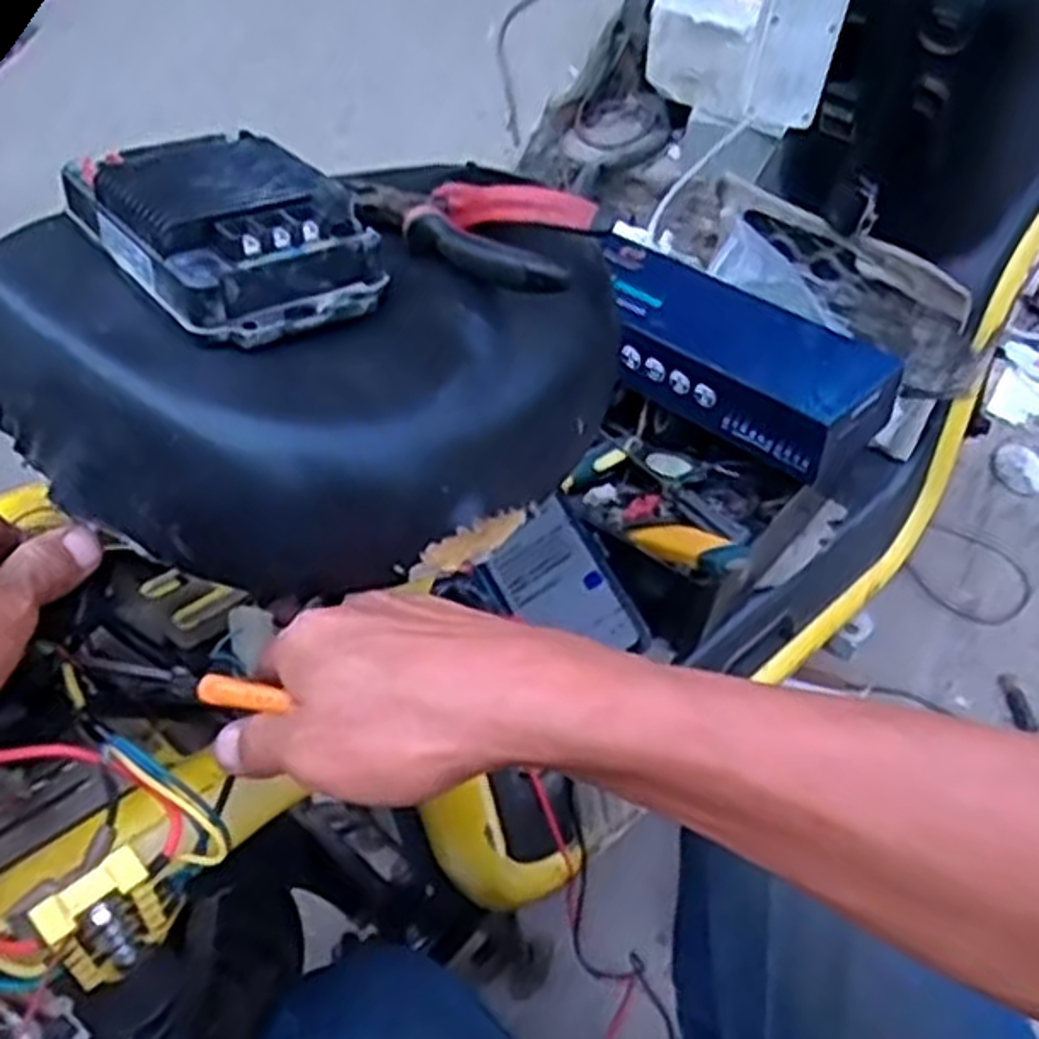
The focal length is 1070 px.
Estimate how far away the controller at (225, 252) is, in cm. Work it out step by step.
Endpoints: (88, 234), (378, 234)
True size ≈ 11.9 cm
Size in pixels = 378 − 88 = 290 px
Distance = focal length × true size ÷ size in pixels = 1070 × 11.9 ÷ 290 = 43.9 cm
